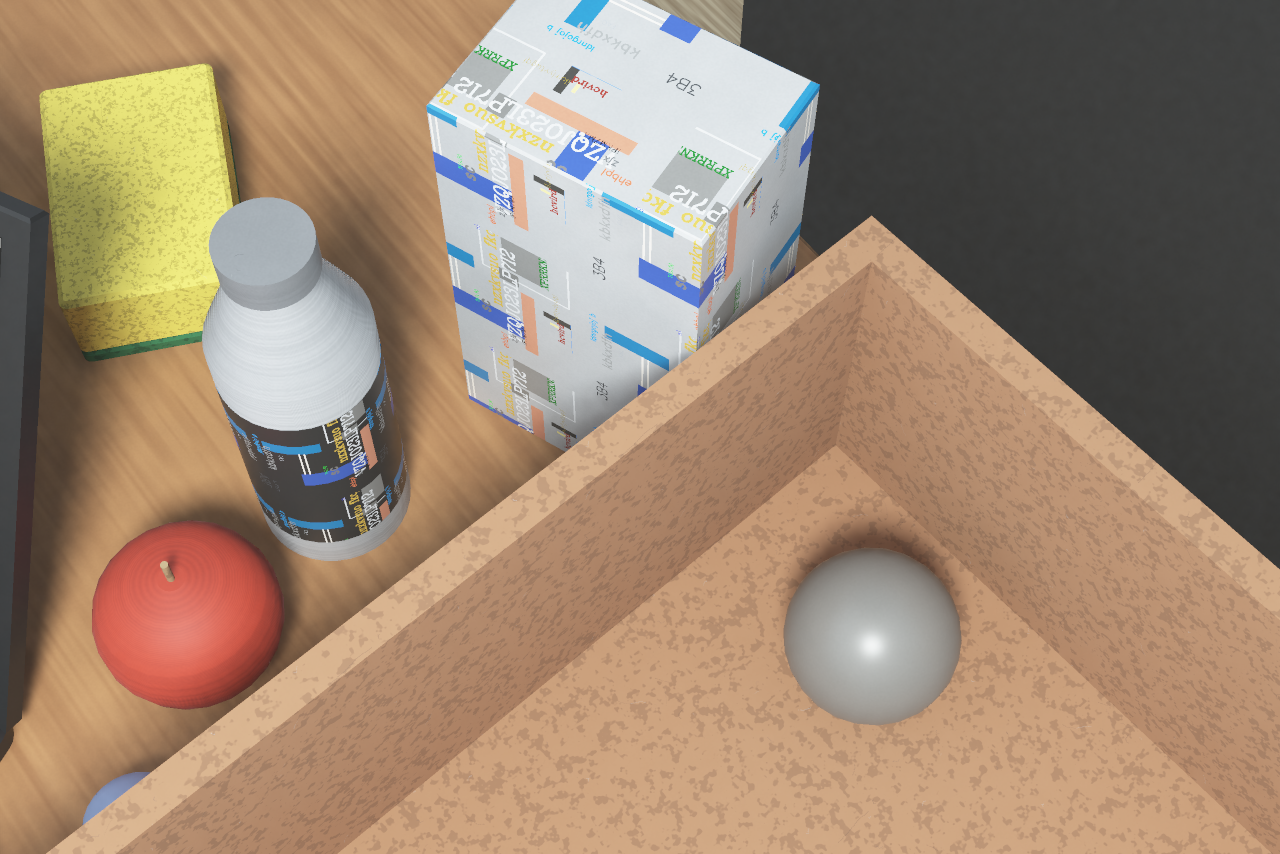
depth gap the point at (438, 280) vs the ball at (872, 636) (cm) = 13.0
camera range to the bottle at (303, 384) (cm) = 56.6
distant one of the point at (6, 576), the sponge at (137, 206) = sponge at (137, 206)
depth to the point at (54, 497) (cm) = 67.6
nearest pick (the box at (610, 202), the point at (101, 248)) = box at (610, 202)
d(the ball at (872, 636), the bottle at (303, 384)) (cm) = 18.8
